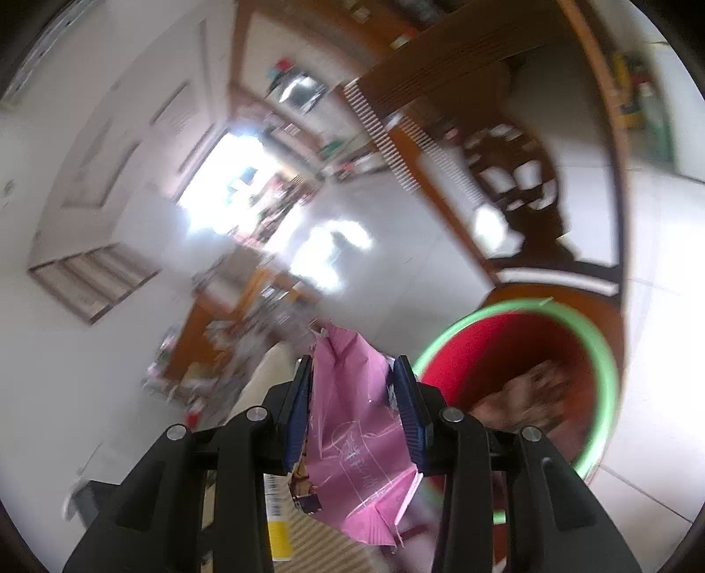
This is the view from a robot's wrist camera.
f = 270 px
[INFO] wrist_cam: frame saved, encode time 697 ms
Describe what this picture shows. A black gripper holds a crumpled pink item in a tilted view of a room with pale floor tiles, a carved wooden chair and a red container with a green rim.
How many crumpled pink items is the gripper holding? The gripper is holding one.
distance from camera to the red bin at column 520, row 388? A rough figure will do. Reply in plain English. 0.3 m.
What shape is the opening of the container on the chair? Its opening is round.
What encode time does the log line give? The encode time is 697 ms.
